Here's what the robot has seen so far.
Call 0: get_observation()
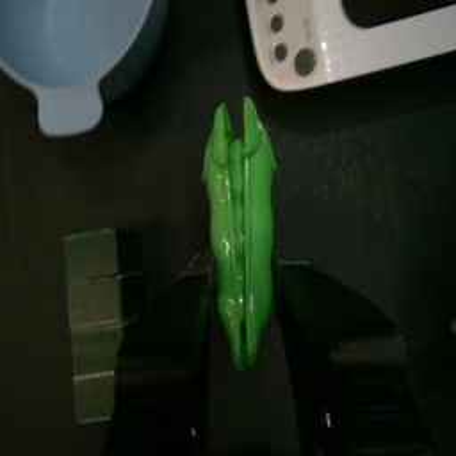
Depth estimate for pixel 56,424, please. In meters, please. 0.190 m
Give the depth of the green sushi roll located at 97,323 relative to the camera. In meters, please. 0.159 m
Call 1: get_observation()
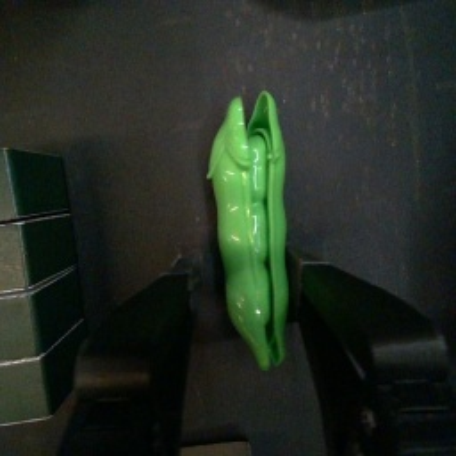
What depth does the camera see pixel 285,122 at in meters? 0.131 m
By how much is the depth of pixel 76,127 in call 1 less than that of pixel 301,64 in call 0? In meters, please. 0.043 m
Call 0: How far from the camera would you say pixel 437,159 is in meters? 0.182 m
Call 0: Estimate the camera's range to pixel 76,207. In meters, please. 0.196 m
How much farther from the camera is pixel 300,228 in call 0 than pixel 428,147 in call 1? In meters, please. 0.052 m
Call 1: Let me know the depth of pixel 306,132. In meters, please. 0.132 m
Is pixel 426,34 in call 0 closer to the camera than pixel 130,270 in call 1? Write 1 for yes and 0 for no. 0
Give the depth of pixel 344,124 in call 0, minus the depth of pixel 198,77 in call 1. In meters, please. 0.057 m
